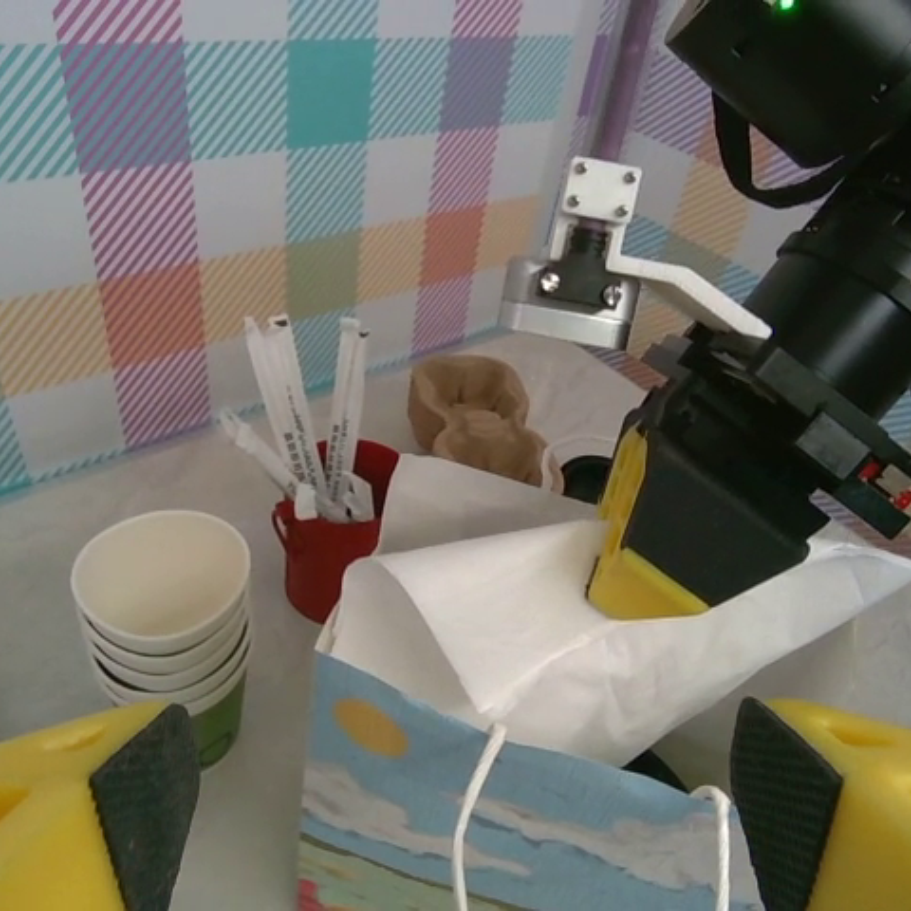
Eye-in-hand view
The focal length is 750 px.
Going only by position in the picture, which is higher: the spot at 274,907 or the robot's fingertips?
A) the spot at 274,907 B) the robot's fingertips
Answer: B
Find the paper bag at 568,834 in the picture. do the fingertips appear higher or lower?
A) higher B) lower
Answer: A
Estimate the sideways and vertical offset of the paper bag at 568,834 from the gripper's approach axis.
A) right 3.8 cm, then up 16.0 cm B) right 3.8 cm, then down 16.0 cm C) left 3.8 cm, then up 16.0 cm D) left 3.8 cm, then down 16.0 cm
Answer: B
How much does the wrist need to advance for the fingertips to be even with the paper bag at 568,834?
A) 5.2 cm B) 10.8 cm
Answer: B
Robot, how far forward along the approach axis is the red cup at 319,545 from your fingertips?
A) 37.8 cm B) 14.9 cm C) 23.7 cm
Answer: A
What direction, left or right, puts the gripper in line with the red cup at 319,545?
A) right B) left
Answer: B
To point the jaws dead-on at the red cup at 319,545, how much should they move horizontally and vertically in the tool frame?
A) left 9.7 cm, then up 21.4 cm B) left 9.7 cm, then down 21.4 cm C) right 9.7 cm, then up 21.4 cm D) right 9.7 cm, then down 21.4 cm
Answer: B
